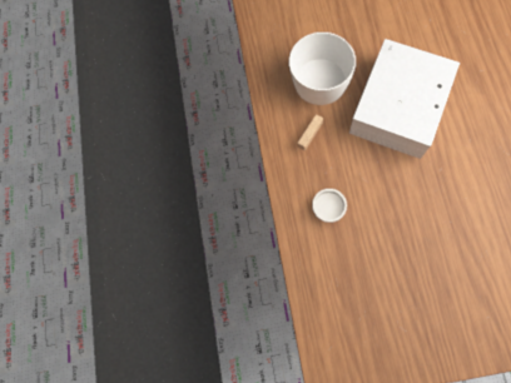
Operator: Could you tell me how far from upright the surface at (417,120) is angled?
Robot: About 90°.
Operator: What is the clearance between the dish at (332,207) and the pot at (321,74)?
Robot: About 16.0 cm.
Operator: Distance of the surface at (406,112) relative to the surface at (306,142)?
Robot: About 17.5 cm.
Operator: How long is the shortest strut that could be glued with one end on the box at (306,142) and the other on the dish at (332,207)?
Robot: About 8.2 cm.
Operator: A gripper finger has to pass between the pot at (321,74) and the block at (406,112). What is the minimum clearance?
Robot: About 3.0 cm.
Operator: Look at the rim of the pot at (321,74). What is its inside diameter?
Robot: About 11.0 cm.
